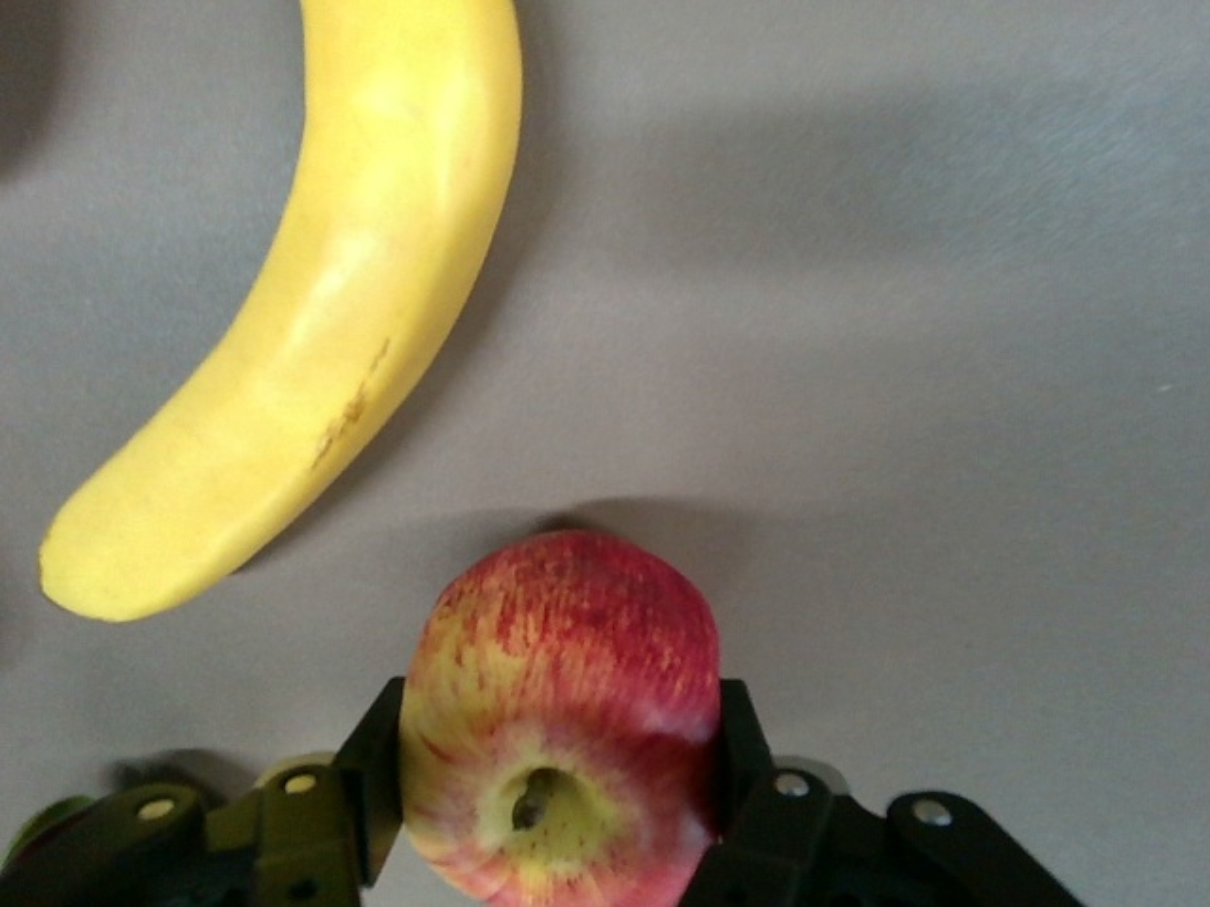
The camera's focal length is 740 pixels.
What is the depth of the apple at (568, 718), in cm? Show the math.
Actual size ~ 5.7 cm
Opposite edges: (401, 718), (719, 718)
Apparent size = 719 - 401 = 318 px
Distance = focal length * actual size / apparent size = 740 * 5.7 / 318 = 13.3 cm
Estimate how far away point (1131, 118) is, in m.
0.148
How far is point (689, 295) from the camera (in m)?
0.165
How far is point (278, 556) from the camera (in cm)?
19.4
